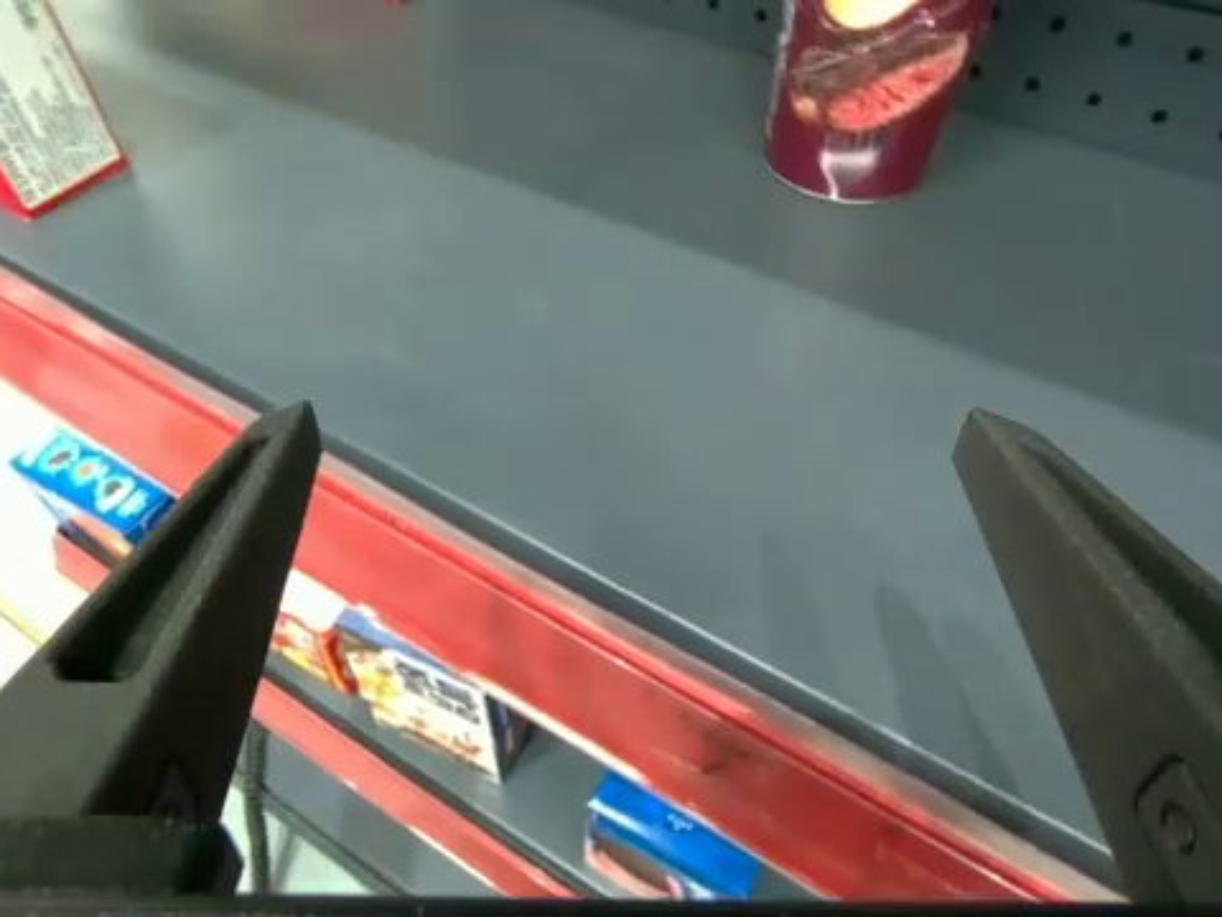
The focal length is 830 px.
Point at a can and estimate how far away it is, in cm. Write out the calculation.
Pixel: (874, 54)
Endpoints: (776, 81), (950, 106)
Apparent span = √((950 - 776)² + (106 - 81)²) = 176 px
True span ≈ 6.9 cm
Depth = focal length · true span / apparent span = 830 · 6.9 / 176 = 32.5 cm
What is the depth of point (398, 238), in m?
0.34
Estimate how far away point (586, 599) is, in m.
0.24
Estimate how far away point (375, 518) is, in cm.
26.7
